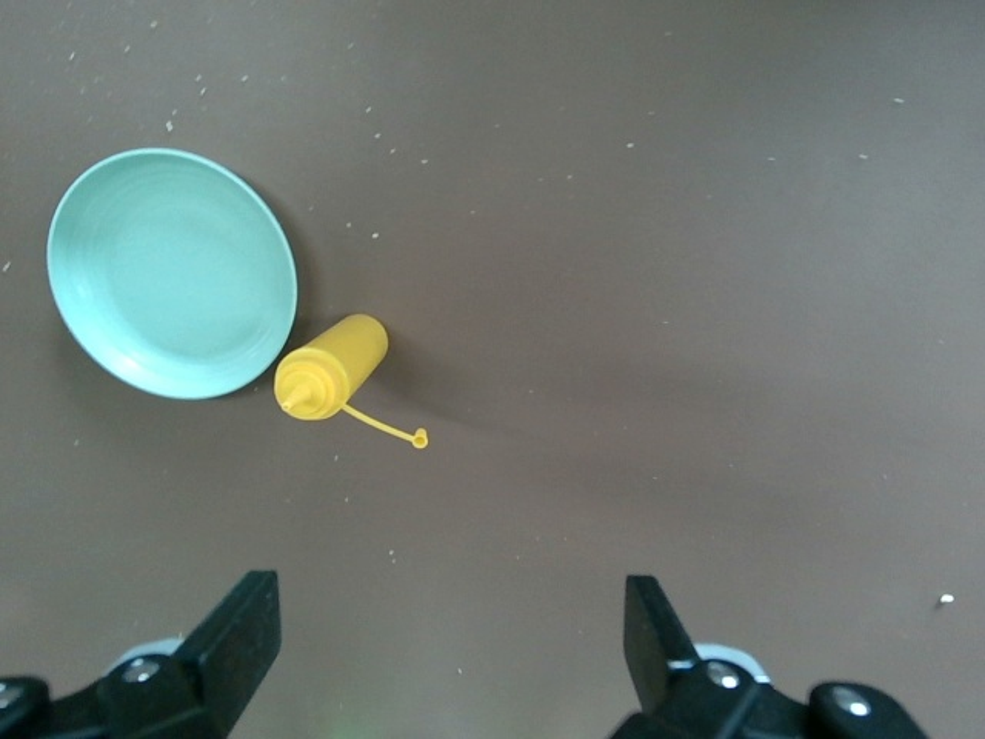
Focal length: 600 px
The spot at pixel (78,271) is 1.6 centimetres above the work surface.
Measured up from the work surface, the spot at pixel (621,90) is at 0.0 centimetres.
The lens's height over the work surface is 49.8 centimetres.
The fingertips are 35.7 centimetres off the work surface.
